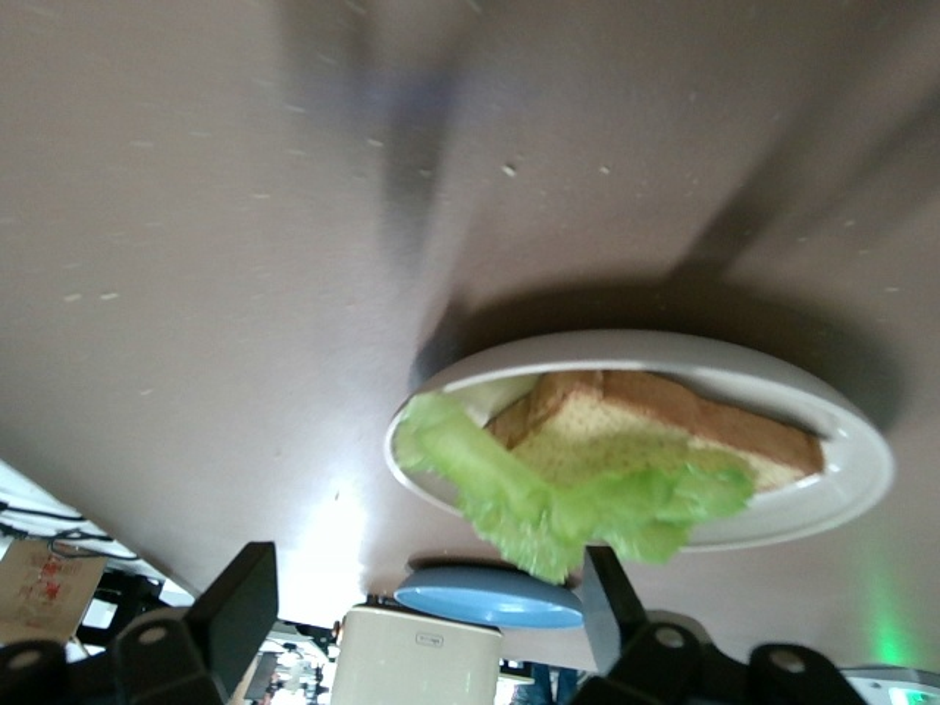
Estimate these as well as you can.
What's the lateral misalignment of the blue plate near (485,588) relative to the jaws? Answer in centimeters. Return JSON. Count right as positive.

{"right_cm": 2.4}

In the gripper's own coordinates, how far up or down is the blue plate from its approach axis? Answer in centimeters. Return JSON. Use signs: + is up.

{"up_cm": -18.4}

Compute the distance along the gripper's forward axis from the finger tips to the blue plate. Answer in centimeters. Return JSON.

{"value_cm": 31.7}

